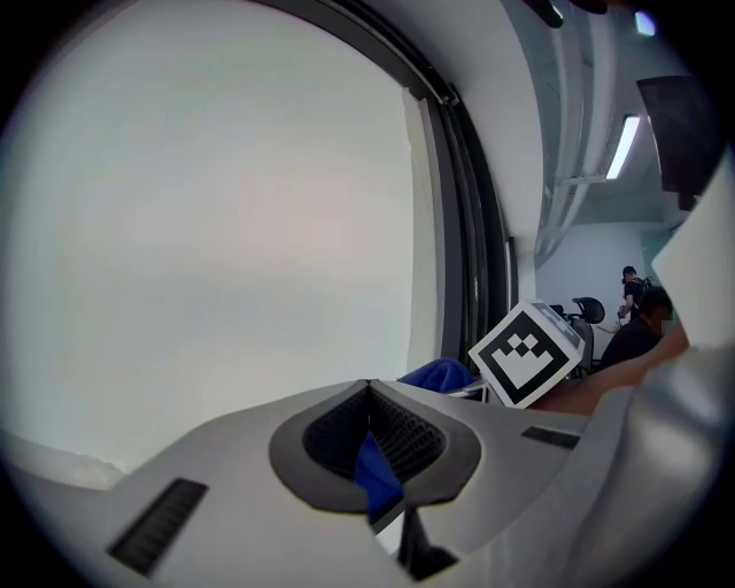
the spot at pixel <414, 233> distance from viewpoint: 289 mm
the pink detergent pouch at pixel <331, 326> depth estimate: Not in this picture
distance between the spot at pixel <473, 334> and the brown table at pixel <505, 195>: Not visible
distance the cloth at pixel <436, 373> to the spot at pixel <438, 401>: 129 mm
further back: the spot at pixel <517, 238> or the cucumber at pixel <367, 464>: Not in view
